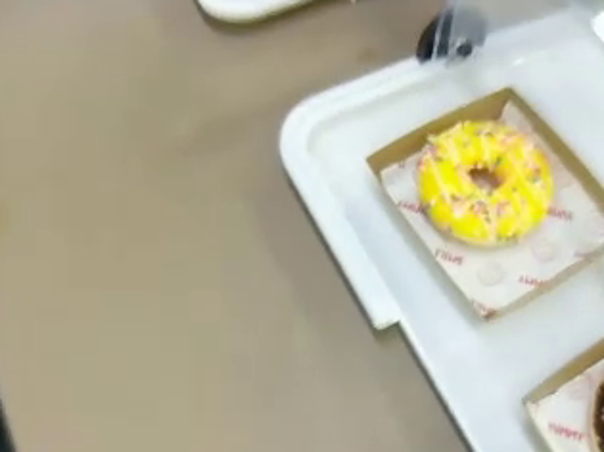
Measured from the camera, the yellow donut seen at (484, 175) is 47.4 cm away.
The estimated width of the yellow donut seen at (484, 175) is 9.2 cm.
